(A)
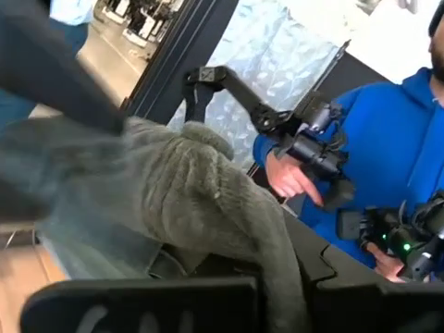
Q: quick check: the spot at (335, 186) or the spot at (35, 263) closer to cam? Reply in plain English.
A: The closer one is the spot at (35, 263).
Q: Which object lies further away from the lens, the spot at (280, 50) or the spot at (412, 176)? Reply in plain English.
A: the spot at (280, 50)
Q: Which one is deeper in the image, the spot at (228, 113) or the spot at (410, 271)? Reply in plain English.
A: I think the spot at (228, 113).
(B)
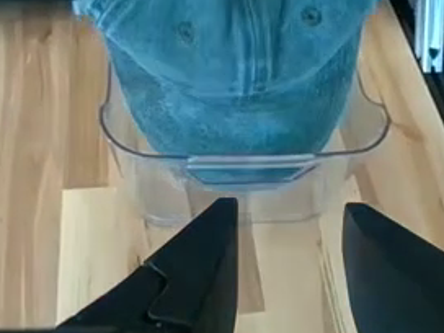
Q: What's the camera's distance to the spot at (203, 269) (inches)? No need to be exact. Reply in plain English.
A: 3 inches.
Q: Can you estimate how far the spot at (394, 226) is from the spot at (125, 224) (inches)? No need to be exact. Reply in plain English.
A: It's about 12 inches.
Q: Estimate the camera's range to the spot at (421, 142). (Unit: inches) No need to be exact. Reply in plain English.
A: Somewhere near 17 inches.
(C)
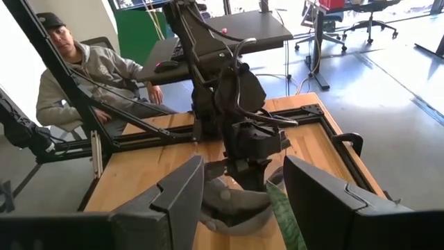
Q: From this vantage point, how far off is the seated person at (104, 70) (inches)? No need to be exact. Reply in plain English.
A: 64 inches or so.
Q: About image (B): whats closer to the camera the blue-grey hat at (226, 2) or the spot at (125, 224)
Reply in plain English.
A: The nearer one is the blue-grey hat at (226, 2).
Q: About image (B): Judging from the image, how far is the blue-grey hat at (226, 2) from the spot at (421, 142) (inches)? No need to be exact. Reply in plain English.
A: I get 11 inches.
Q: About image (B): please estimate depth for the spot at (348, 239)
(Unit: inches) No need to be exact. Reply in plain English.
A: About 4 inches from the camera.
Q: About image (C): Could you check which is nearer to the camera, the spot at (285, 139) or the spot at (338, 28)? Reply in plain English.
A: The spot at (285, 139) is closer.
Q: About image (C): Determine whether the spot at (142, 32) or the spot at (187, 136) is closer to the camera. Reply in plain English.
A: That's the spot at (187, 136).
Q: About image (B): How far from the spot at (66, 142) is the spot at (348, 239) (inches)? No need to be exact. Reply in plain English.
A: About 14 inches apart.
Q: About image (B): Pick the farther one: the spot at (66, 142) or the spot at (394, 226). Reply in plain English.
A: The spot at (66, 142) sits farther back.
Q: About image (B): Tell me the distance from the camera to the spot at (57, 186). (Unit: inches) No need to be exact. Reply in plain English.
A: It's 15 inches away.
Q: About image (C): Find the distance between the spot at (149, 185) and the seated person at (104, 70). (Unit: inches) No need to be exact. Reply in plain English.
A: Close to 51 inches.
